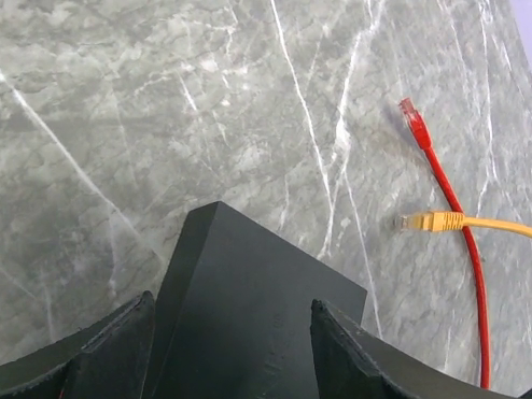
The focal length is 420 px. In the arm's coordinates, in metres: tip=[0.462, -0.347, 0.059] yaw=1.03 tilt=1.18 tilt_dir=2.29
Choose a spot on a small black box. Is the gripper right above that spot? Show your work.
Small black box: pixel (250, 361)
Going straight down, the gripper lands at: (208, 308)
Error right in the image ≈ 0.022 m
Error up in the image ≈ -0.021 m
Image right, in the arm's axes = (cos(yaw), sin(yaw)) = (cos(1.03), sin(1.03)) = (0.515, 0.857)
Image up, in the arm's axes = (-sin(yaw), cos(yaw)) = (-0.857, 0.515)
Move = error right × image right + error up × image up = 0.022 × (0.515, 0.857) + (-0.021) × (-0.857, 0.515) = (0.029, 0.008) m
New position = tip + move = (0.462, -0.347) + (0.029, 0.008) = (0.491, -0.339) m
Distance to move = √(0.029² + 0.008²) = 0.030 m
Lined up (within 0.02 m)? 0.030 ≥ 0.02, so no
